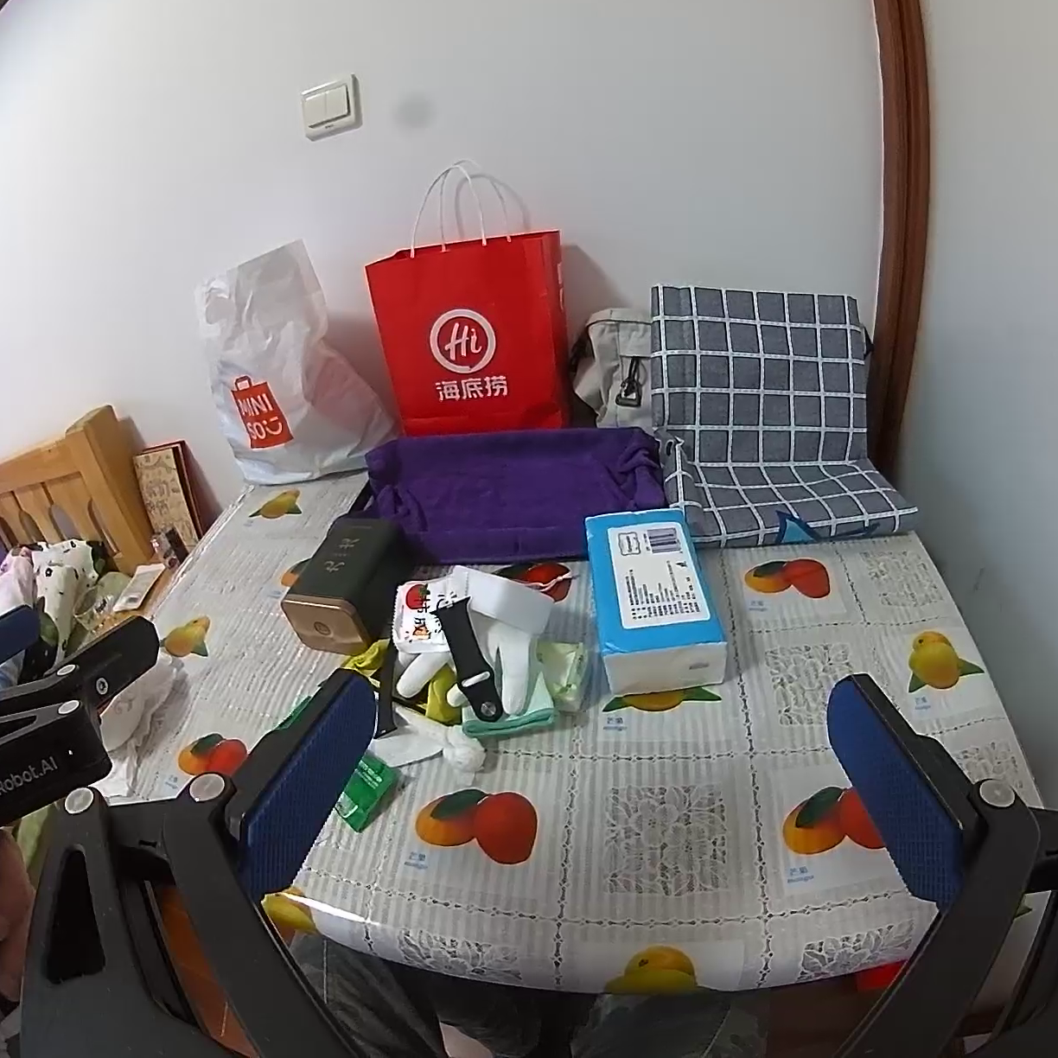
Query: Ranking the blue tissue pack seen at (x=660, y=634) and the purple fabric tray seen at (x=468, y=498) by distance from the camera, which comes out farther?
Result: The purple fabric tray, I'd say.
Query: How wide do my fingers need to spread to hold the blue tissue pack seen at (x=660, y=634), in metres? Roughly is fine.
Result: Around 0.09 metres across.
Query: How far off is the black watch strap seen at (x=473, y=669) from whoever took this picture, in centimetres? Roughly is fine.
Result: About 36 centimetres.
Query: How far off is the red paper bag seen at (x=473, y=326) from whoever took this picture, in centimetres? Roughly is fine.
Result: Around 61 centimetres.
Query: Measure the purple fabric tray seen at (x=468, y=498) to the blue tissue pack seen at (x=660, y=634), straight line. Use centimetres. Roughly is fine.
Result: I get 33 centimetres.
